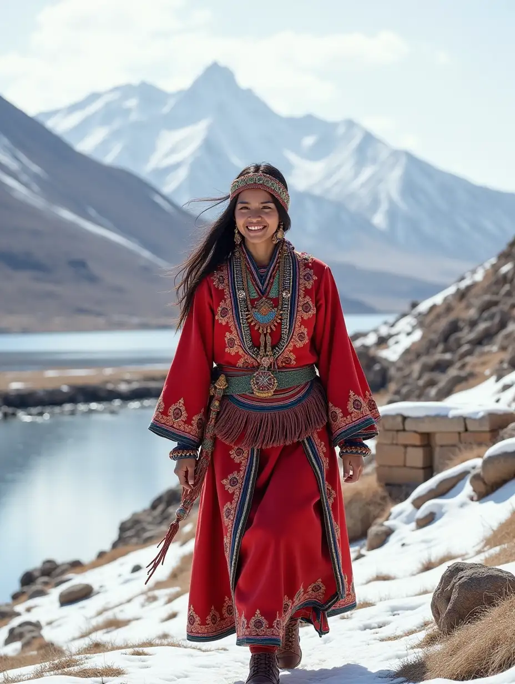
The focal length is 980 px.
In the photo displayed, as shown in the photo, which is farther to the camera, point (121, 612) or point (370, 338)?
point (370, 338)

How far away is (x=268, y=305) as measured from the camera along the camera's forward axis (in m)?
4.27

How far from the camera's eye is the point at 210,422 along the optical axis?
4.23 m

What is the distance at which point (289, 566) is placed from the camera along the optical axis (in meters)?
3.91

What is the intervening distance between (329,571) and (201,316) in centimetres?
122

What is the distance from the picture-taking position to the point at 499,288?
19.1 metres

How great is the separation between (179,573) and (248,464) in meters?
5.99

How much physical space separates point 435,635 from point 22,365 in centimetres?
5974

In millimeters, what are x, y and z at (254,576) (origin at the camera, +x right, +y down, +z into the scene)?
(-12, 921, 3873)

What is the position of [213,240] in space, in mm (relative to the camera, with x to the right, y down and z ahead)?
(-197, -460, 4449)

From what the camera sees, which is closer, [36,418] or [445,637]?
[445,637]

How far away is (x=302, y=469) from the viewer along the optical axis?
4059 mm

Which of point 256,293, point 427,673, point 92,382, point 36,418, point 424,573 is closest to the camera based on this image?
point 427,673

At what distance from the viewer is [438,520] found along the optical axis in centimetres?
731

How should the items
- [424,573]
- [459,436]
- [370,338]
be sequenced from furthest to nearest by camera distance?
[370,338] > [459,436] > [424,573]

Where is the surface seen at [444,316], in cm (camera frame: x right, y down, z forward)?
(429, -58, 2259)

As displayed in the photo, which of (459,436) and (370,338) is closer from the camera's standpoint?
(459,436)

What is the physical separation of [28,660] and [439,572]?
2662 mm

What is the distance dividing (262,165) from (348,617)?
241cm

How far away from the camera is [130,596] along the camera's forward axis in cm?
963

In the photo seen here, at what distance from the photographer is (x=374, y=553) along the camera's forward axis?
7.33 metres

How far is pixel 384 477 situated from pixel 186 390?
502cm

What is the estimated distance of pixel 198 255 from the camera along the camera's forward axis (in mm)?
4453
